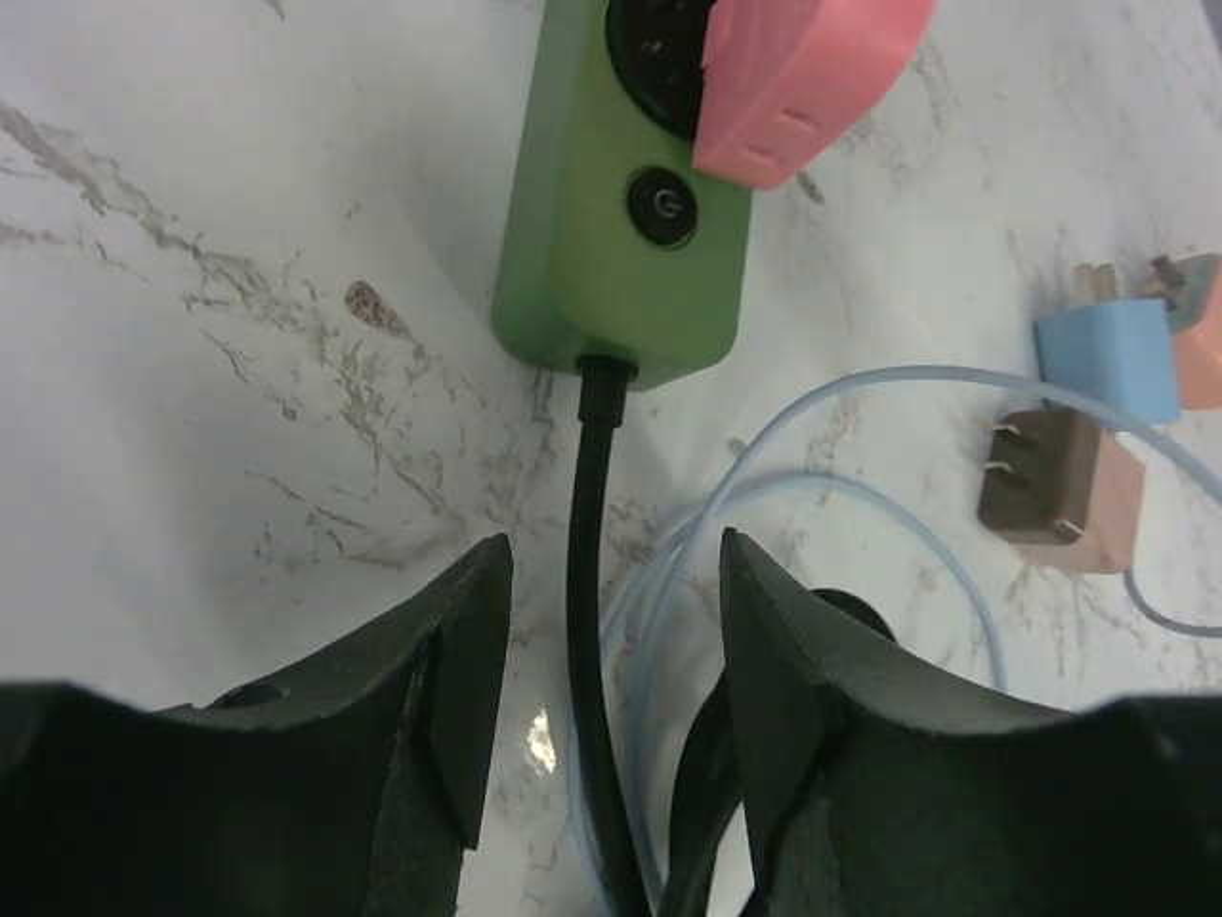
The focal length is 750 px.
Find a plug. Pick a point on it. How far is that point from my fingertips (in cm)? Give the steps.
Where the fingertips would meet: pixel (613, 555), depth ≈ 14.9 cm
Plug: pixel (1062, 488), depth ≈ 21.8 cm
Forward = object depth − fingertip depth = 21.8 − 14.9 = 6.9 cm
Right of the fingertips ≈ 13.1 cm
Down from the fingertips ≈ -1.1 cm
Straight-line distance = √(forward² + right² + down²) = √(6.9² + 13.1² + (-1.1)²) = 14.8 cm
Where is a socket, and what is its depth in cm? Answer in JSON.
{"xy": [625, 243], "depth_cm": 14.7}
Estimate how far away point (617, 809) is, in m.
0.159
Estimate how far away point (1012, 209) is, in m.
0.258
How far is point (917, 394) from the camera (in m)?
0.228
